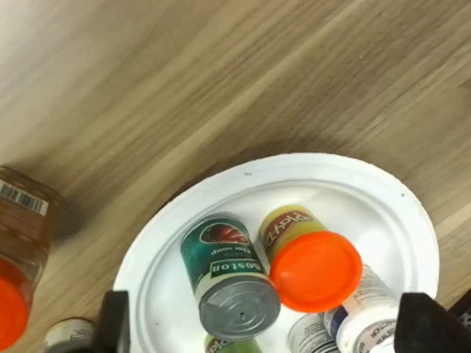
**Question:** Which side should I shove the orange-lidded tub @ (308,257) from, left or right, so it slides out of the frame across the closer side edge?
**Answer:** Left

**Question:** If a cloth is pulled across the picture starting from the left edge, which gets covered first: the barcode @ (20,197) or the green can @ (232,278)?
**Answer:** The barcode

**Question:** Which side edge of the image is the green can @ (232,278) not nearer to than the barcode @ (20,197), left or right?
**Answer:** Left

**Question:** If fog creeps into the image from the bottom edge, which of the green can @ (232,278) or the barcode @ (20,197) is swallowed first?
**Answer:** The green can

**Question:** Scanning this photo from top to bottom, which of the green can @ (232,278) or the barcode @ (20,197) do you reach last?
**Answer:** The green can

